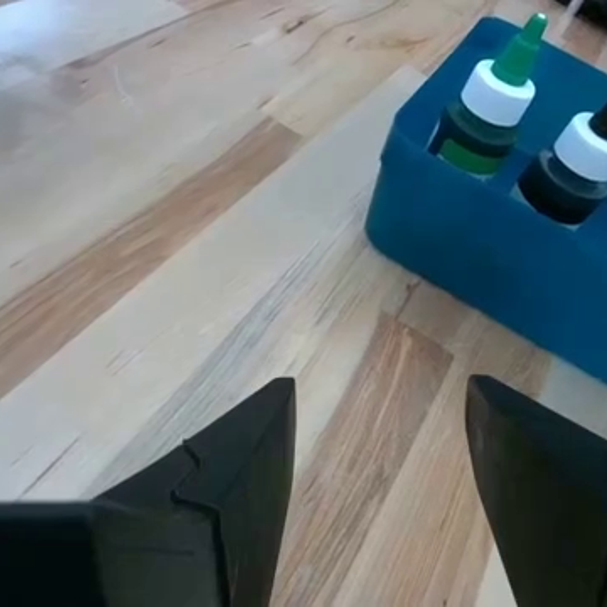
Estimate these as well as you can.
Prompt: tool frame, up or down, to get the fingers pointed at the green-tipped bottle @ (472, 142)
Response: up

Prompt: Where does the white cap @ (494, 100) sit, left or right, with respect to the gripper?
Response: right

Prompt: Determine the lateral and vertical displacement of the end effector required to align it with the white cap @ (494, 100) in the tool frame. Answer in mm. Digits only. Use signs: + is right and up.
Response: (+53, +59)

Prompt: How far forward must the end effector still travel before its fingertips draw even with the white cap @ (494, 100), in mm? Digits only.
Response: 137

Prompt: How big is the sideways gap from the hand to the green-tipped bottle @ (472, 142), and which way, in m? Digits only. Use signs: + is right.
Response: +0.047

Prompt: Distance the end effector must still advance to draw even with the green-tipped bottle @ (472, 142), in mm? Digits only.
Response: 142

